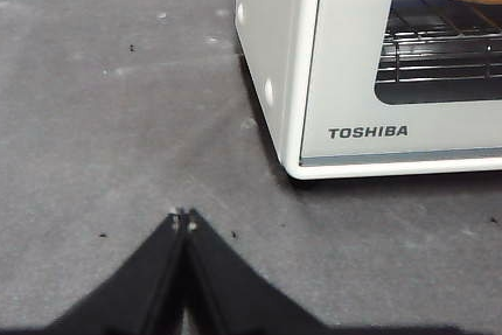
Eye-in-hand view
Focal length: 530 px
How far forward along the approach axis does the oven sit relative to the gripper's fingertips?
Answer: 13.4 centimeters
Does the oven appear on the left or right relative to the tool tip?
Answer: Right
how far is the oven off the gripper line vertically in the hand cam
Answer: Up: 3.3 centimeters
